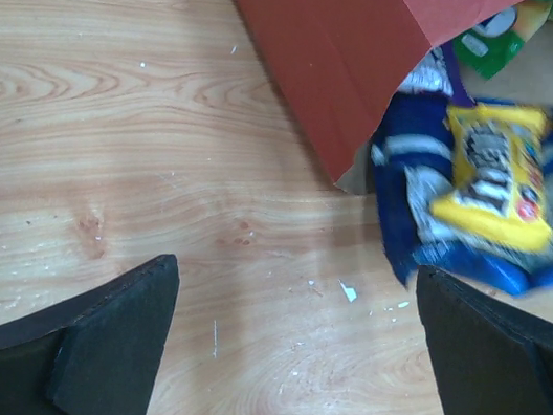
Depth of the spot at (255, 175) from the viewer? The camera is 28.1 cm from the spot at (255, 175).
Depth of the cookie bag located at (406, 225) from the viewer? The camera is 23.4 cm from the cookie bag located at (406, 225).
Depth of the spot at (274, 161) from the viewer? The camera is 28.7 cm from the spot at (274, 161).
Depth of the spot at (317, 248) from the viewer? The camera is 27.9 cm from the spot at (317, 248).
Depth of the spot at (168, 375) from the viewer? The camera is 23.8 cm from the spot at (168, 375).
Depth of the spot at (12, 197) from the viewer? The camera is 24.2 cm from the spot at (12, 197).
